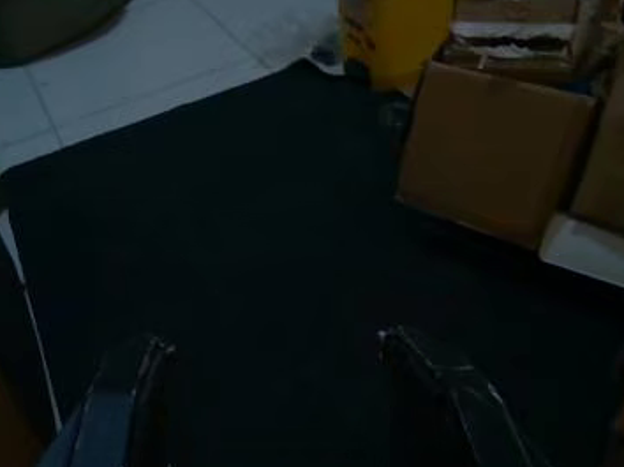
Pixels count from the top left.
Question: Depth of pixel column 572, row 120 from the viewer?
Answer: 104.3 centimeters

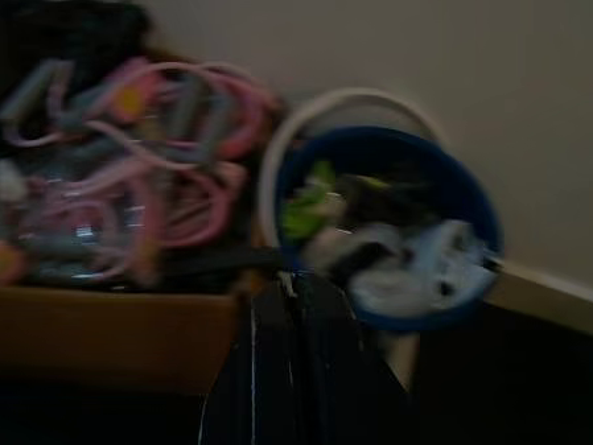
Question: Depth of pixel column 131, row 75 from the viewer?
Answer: 63.6 centimeters

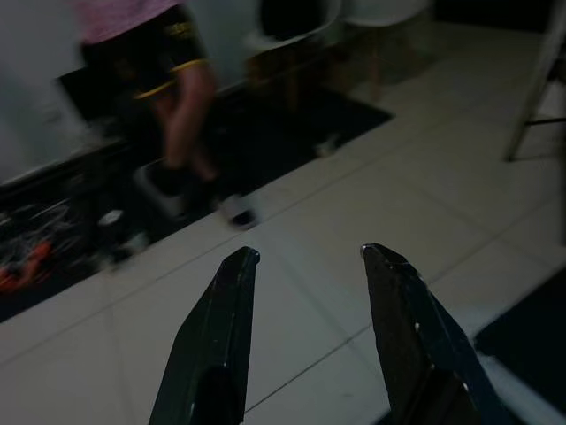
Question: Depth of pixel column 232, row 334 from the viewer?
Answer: 7.4 centimeters

